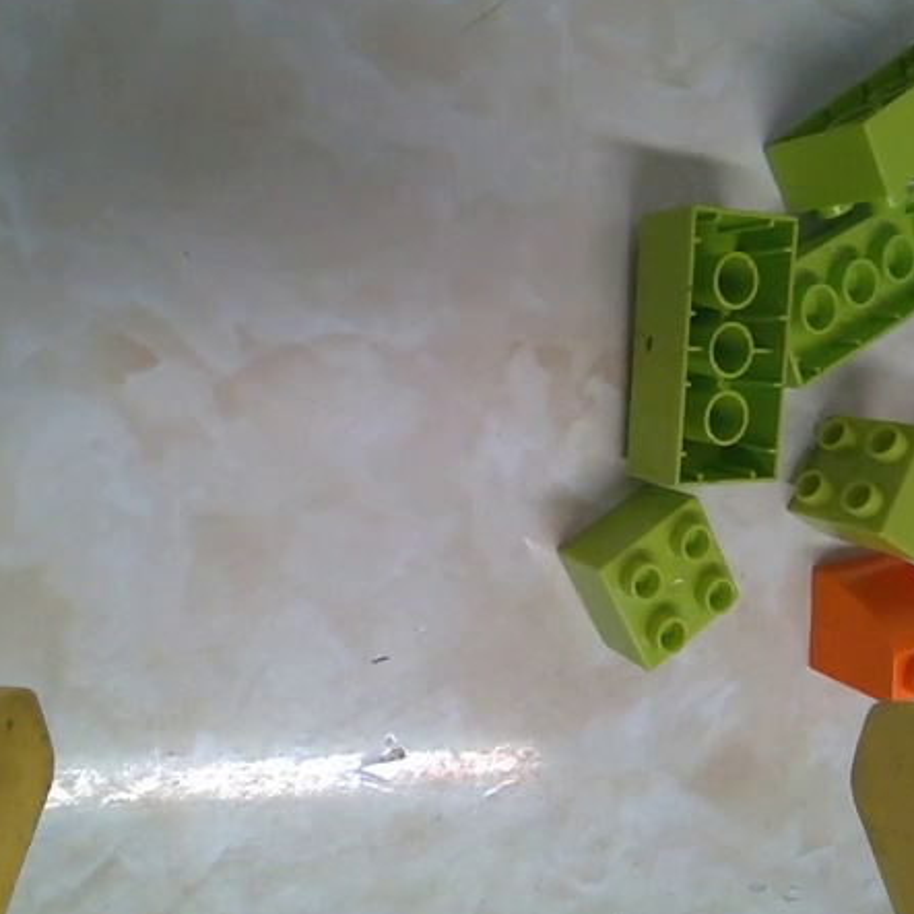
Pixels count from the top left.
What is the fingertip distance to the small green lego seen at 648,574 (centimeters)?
10.8 cm
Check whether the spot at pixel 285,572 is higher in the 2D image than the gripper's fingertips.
yes
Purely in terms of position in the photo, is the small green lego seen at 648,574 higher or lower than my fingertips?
higher
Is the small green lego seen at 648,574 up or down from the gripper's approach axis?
down
